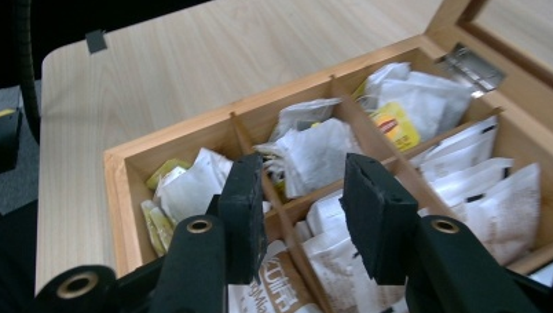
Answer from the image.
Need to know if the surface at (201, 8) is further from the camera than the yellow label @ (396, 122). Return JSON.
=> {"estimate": true}
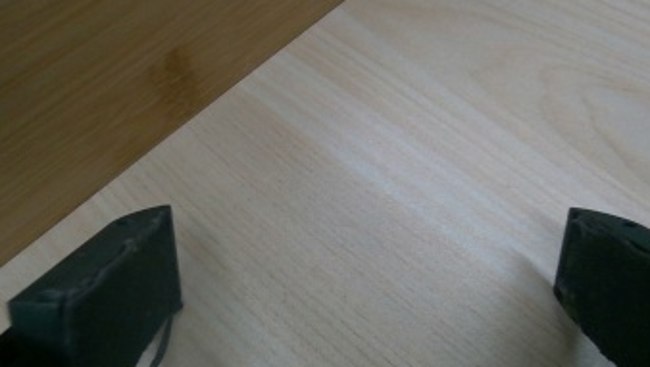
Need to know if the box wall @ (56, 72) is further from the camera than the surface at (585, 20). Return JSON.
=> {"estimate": false}
